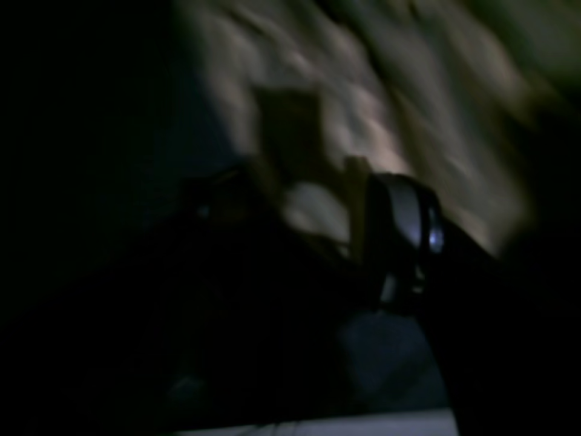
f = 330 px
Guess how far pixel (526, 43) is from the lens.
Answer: 0.131m
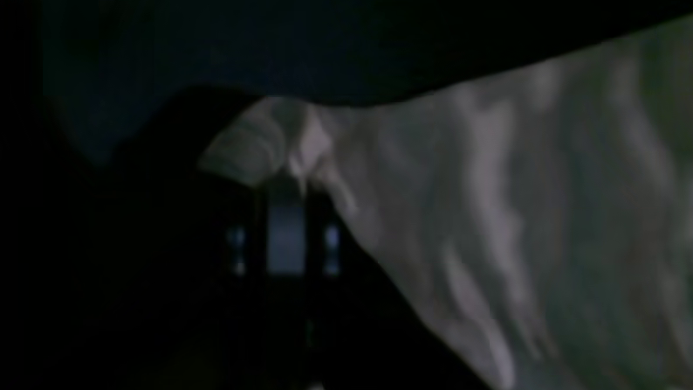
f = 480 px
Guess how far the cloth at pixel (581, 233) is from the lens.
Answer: 0.193m
